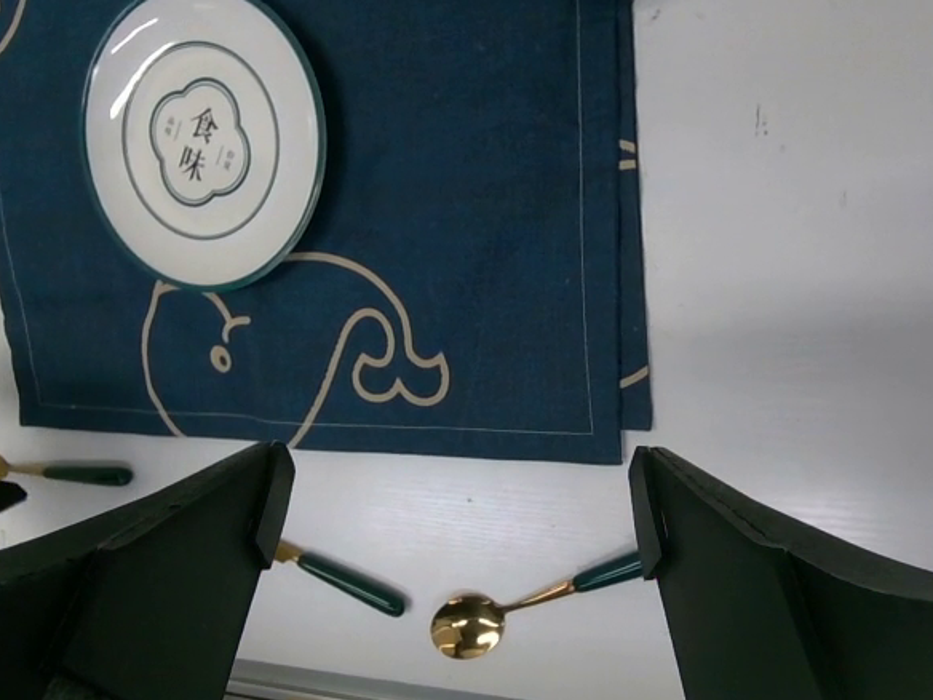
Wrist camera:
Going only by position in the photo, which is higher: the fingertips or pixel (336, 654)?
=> the fingertips
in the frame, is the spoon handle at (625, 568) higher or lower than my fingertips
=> lower
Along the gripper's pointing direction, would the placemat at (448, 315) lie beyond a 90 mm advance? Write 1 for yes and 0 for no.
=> 1
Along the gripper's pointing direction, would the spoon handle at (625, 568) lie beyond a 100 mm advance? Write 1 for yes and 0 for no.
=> 0
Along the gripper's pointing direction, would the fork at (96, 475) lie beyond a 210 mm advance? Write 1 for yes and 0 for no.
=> 0
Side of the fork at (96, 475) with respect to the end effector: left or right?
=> left
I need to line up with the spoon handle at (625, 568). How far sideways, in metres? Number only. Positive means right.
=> 0.087
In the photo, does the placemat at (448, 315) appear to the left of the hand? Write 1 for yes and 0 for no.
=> 1
